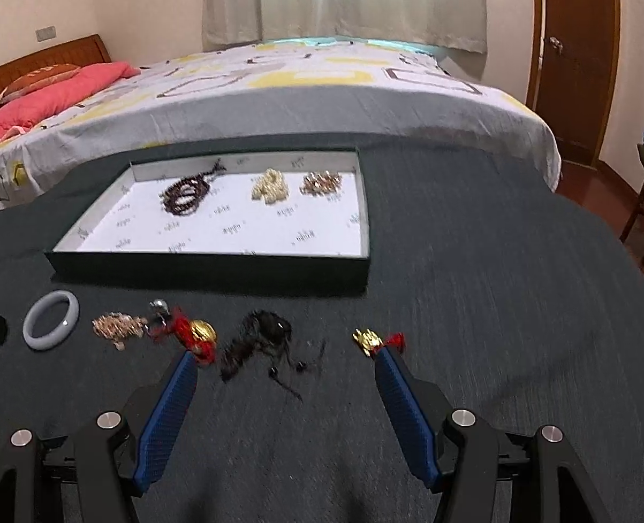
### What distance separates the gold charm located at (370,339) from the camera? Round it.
22 cm

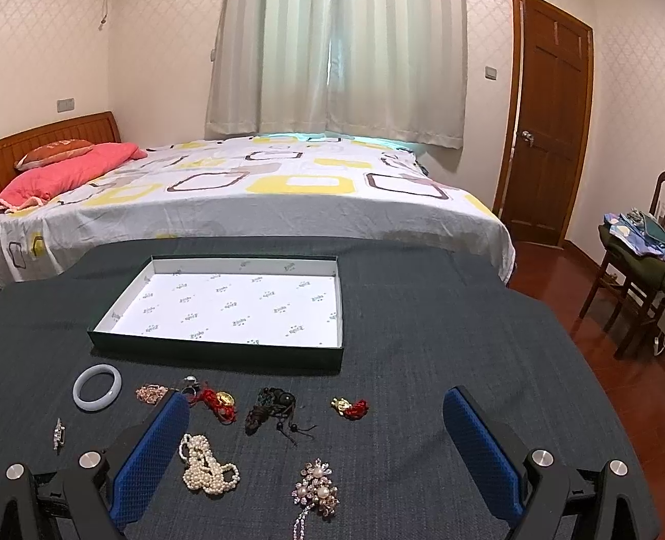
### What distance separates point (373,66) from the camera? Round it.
163 cm

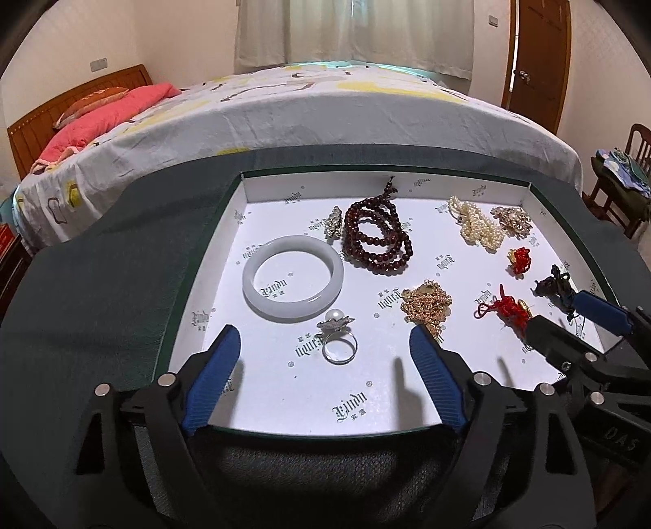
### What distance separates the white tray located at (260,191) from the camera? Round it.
23 cm

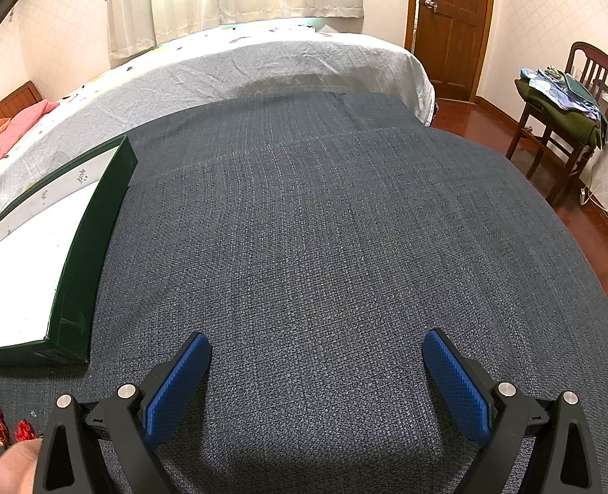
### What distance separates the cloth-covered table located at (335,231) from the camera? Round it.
15 cm

